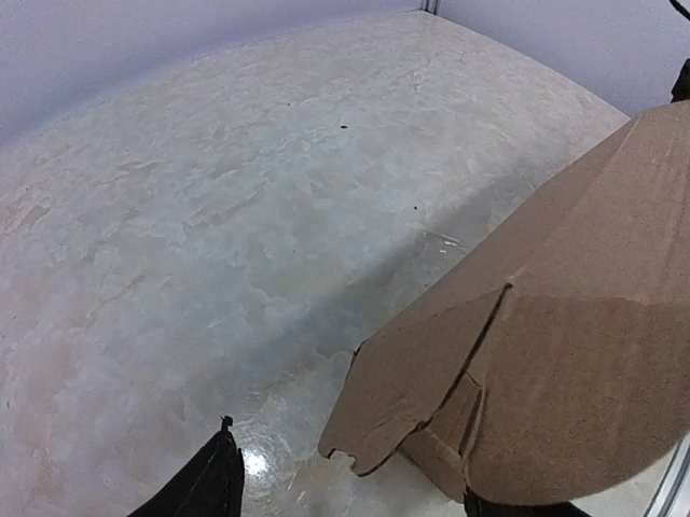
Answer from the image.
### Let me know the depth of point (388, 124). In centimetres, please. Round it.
Estimated at 38 cm.

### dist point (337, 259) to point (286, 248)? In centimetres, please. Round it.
Looks like 4 cm.

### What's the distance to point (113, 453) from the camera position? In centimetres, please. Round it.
Estimated at 17 cm.

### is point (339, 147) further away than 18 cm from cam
yes

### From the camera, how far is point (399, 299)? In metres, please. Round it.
Approximately 0.25 m.

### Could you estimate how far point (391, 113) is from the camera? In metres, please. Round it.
It's about 0.40 m away.

